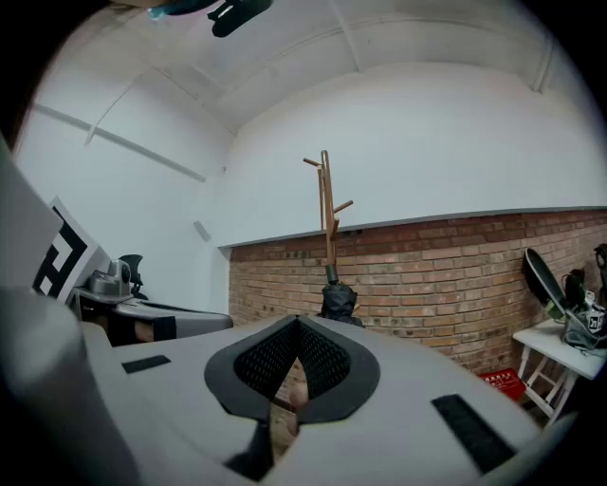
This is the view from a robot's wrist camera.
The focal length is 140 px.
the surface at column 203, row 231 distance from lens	1230 mm
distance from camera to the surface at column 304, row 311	889 mm
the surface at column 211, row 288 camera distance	1182 mm
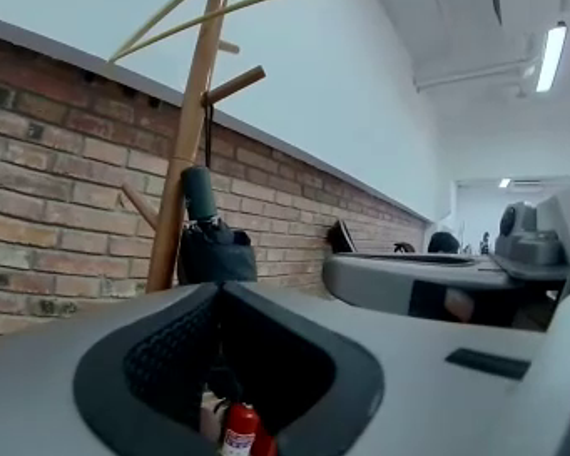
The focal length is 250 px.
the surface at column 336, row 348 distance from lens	74 mm
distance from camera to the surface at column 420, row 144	2516 mm
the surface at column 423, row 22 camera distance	1977 mm
